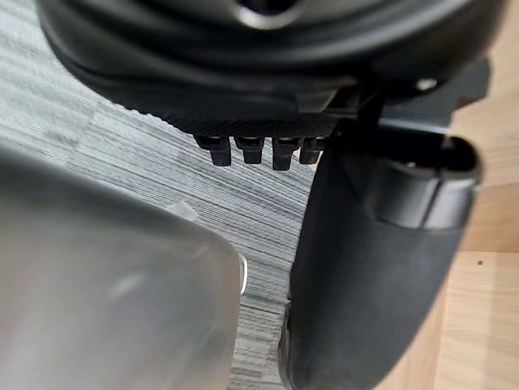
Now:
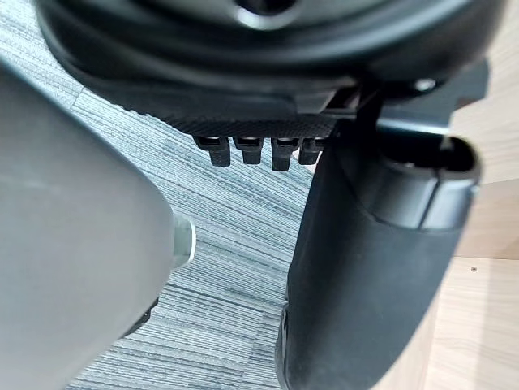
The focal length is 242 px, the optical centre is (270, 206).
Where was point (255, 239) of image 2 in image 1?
[268, 244]
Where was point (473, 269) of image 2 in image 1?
[480, 263]
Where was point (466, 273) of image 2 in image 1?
[472, 267]
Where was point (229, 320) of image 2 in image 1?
[247, 323]
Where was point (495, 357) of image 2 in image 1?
[503, 348]
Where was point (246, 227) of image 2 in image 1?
[259, 232]
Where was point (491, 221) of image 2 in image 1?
[497, 219]
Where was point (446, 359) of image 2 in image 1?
[455, 351]
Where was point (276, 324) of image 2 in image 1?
hidden
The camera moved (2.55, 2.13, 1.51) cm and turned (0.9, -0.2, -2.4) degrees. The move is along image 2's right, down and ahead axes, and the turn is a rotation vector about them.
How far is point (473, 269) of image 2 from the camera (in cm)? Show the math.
Same point in image 1: (480, 263)
Lens distortion: small
Without the rotation = (480, 263) rotated by (-0.9, 0.2, 2.4) degrees = (480, 276)
Shift in x = 480 − 473 = 7 px, too small to triangulate
Depth by eye ≈ 56.3 cm
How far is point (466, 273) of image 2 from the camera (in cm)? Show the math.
Same point in image 1: (472, 267)
Lens distortion: small
Without the rotation = (472, 267) rotated by (-0.9, 0.2, 2.4) degrees = (471, 280)
Shift in y = 280 − 273 = 7 px, too small to triangulate
Depth by eye ≈ 57.3 cm
